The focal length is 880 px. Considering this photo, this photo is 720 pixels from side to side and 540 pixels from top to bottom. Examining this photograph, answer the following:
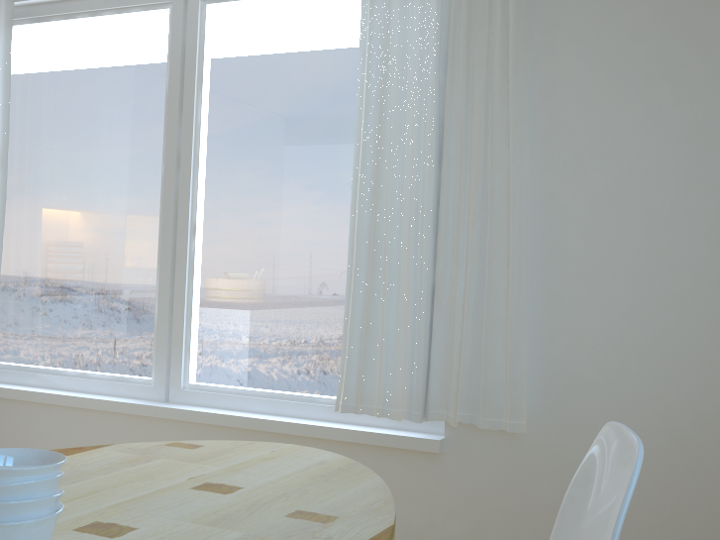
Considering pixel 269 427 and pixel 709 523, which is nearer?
pixel 709 523

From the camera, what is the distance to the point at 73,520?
157cm

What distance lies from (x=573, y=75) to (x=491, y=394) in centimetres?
121

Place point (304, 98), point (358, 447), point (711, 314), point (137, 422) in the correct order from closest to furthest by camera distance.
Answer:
point (711, 314), point (358, 447), point (304, 98), point (137, 422)

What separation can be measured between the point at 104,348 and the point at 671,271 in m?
2.63

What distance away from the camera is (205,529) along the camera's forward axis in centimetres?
154

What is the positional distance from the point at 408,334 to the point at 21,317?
2.22 meters

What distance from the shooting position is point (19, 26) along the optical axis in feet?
14.9

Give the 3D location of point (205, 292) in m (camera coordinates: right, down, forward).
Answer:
(-0.70, 0.10, 4.00)

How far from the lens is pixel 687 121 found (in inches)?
118

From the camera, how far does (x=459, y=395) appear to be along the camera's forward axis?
3.22 meters

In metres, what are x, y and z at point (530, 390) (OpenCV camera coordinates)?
(0.63, 0.44, 3.24)

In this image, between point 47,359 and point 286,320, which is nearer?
point 286,320

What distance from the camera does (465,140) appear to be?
3285 mm

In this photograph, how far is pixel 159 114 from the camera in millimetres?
4128

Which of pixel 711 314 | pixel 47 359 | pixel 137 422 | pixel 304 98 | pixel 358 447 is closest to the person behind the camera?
pixel 711 314

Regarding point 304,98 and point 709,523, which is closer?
point 709,523

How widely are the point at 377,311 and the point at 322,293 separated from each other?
1.33 feet

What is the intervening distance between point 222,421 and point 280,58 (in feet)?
5.22

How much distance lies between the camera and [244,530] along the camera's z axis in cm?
154

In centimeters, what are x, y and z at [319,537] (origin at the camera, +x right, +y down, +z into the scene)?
(-7, 45, 151)

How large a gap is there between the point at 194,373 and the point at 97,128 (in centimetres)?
130

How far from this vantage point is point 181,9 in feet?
13.3
